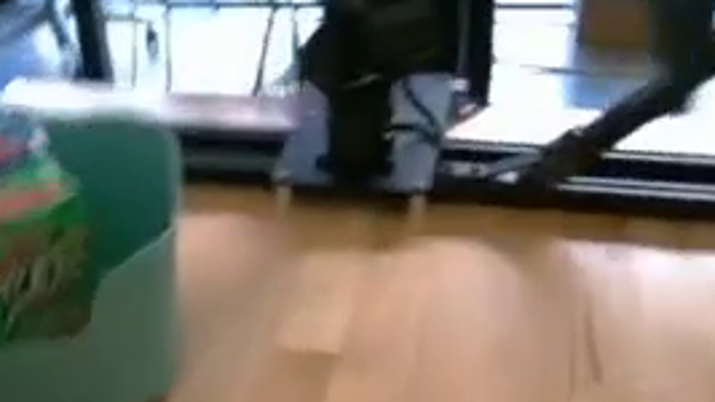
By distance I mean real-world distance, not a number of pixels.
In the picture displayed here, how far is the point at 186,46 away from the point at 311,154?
1.793 meters

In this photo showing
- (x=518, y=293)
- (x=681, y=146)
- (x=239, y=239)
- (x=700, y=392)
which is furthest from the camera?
(x=681, y=146)

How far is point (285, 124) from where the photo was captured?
0.782 meters

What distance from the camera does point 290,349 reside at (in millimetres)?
550

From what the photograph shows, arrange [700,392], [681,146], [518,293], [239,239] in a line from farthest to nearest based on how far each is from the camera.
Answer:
[681,146] → [239,239] → [518,293] → [700,392]

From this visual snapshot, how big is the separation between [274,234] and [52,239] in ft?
0.704

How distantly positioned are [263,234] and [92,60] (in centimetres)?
186.2

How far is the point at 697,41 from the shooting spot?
26.3 cm

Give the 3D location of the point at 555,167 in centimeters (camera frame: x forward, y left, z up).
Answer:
(68.9, -14.9, 2.4)

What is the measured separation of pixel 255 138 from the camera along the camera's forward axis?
0.767 meters

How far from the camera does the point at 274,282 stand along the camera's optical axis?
611 mm

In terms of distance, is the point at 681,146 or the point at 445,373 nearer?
the point at 445,373

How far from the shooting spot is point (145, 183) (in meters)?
0.537

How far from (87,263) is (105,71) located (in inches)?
79.74

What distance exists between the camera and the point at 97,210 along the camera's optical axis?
0.548 m

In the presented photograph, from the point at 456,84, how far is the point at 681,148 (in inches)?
7.98

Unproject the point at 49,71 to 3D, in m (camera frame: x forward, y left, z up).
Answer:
(2.986, 1.076, 0.450)

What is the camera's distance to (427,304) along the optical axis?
23.34 inches

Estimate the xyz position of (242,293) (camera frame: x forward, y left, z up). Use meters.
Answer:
(0.601, 0.082, -0.065)

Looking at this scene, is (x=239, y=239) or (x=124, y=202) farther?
(x=239, y=239)

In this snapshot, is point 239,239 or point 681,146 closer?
point 239,239

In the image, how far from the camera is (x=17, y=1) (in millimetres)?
3412

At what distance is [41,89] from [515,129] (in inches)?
19.21
